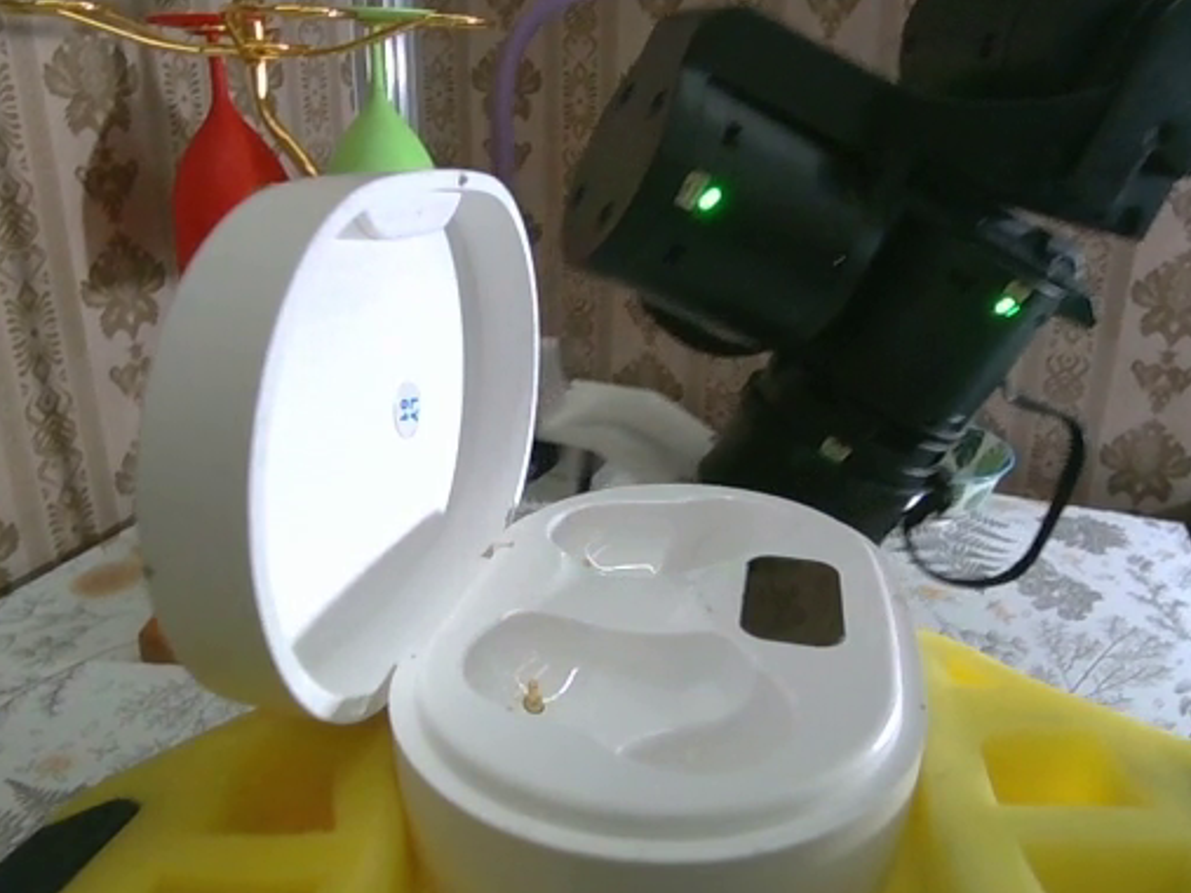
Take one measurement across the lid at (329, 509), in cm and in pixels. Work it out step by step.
Physical size ≈ 3.6 cm
Endpoints: (313, 716), (357, 178)
Apparent size = √((357 − 313)² + (716 − 178)²) = 540 px
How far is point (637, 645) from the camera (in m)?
0.07
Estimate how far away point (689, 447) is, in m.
0.28
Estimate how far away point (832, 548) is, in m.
0.09
